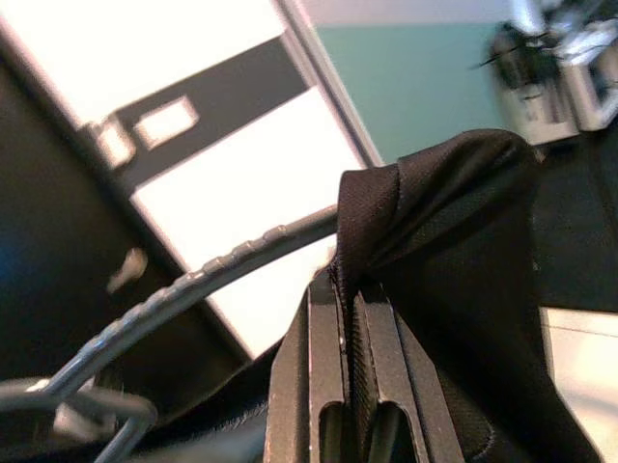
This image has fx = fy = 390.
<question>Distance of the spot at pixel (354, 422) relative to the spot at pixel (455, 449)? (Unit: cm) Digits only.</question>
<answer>4.7</answer>
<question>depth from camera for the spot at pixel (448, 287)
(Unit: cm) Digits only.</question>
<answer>10.7</answer>
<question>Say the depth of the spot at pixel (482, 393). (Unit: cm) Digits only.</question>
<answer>10.9</answer>
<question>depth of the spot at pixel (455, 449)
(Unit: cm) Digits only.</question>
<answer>10.2</answer>
